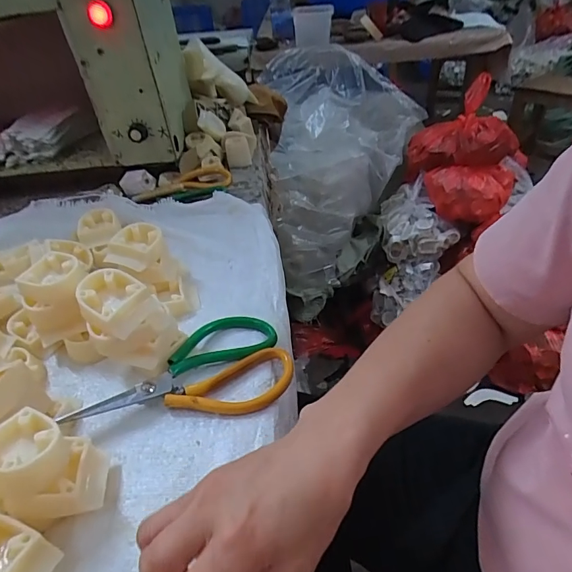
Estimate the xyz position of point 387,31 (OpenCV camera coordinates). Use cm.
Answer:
(38.5, -96.8, 164.0)

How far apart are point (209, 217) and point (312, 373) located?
78.7 centimetres

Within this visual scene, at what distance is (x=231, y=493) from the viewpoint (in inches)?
8.60

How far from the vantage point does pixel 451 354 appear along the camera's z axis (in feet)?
0.991

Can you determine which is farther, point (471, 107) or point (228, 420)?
point (471, 107)

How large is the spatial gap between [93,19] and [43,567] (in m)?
0.580

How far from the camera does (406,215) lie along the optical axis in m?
1.233

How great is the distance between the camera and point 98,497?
0.938 feet

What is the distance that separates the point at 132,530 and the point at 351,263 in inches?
39.68

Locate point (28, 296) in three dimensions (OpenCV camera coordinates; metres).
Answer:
(-0.232, 0.009, 0.387)

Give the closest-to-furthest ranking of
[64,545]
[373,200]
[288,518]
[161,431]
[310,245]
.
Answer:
1. [288,518]
2. [64,545]
3. [161,431]
4. [310,245]
5. [373,200]

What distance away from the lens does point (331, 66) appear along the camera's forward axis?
1.217 m

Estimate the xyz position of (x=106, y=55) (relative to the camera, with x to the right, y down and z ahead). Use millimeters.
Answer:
(-238, -305, 570)

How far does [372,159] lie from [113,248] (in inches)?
36.47

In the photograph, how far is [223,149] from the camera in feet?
2.334

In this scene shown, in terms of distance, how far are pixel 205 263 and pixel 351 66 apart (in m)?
1.013

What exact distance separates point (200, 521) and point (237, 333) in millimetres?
211

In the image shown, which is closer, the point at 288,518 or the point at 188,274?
the point at 288,518

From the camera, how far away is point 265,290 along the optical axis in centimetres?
46.8

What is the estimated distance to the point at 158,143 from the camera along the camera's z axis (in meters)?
0.647

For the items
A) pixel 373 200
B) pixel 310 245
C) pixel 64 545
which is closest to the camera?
pixel 64 545

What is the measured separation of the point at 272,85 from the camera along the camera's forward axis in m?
1.219

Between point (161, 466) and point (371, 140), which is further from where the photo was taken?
point (371, 140)
